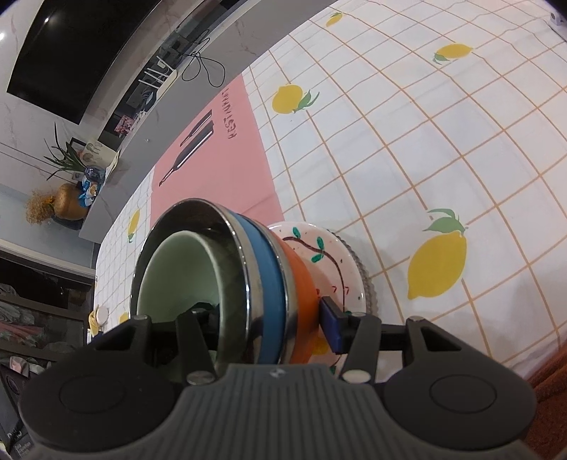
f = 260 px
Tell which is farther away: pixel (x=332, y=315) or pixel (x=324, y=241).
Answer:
Pixel (x=324, y=241).
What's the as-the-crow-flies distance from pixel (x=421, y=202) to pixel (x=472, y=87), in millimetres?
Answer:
129 mm.
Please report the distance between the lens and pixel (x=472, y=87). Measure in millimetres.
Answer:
162 mm.
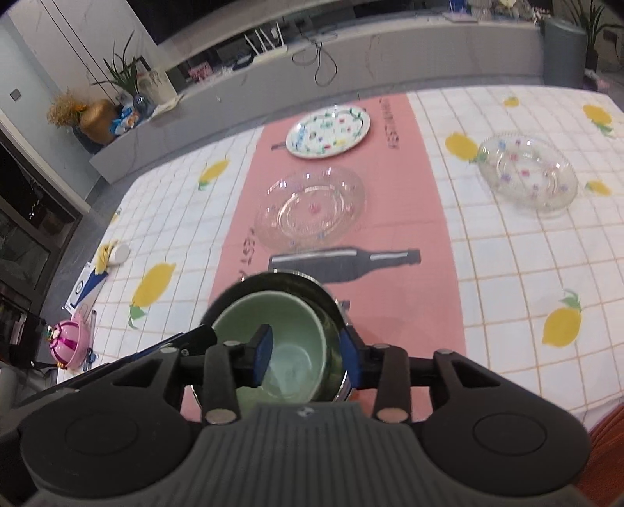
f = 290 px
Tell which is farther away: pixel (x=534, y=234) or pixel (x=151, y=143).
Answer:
Pixel (x=151, y=143).
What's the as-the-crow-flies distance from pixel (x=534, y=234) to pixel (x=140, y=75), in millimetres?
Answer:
2040 mm.
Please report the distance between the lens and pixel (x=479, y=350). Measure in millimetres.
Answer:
209 mm.
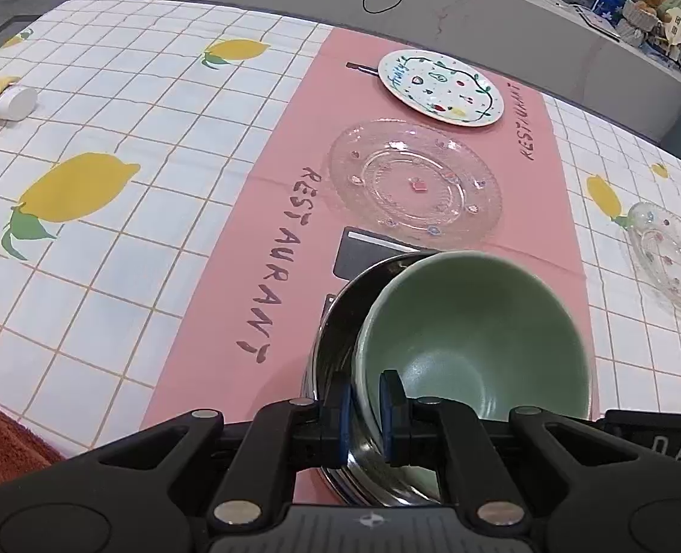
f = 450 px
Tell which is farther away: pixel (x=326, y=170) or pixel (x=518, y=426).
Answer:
Pixel (x=326, y=170).
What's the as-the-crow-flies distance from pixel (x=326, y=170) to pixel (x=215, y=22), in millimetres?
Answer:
285 mm.
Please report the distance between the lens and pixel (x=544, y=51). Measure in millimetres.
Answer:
1246 mm.
